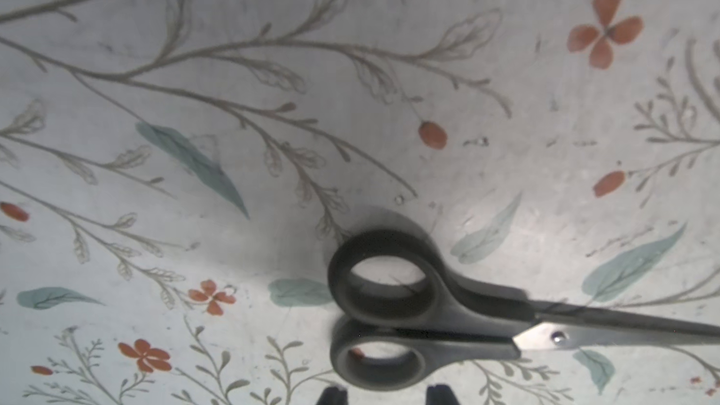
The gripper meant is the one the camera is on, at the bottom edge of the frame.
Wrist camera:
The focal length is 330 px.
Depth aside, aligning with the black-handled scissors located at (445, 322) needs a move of 2.1 cm to the right and 1.1 cm up.
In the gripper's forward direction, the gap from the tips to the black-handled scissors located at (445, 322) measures 1.9 cm.
